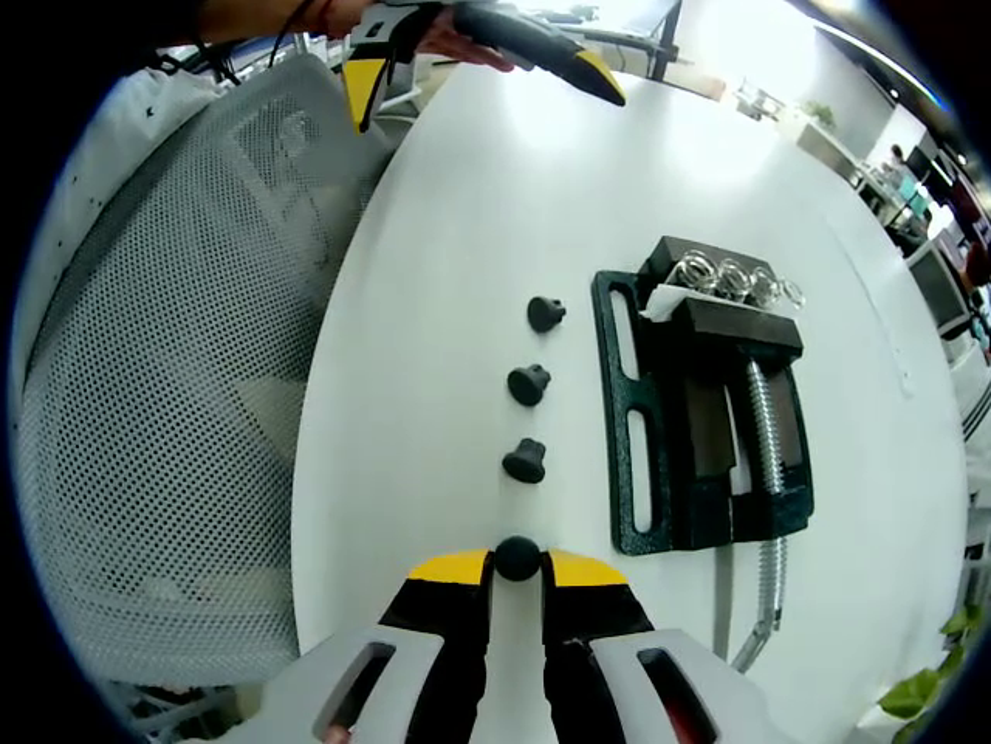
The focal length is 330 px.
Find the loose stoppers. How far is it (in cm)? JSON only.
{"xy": [530, 383], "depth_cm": 14.4}
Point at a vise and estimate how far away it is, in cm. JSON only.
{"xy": [627, 436], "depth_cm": 14.4}
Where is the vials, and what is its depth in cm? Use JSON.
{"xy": [734, 279], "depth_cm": 12.3}
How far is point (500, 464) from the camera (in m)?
0.145
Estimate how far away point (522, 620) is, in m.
0.120
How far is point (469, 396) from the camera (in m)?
0.155
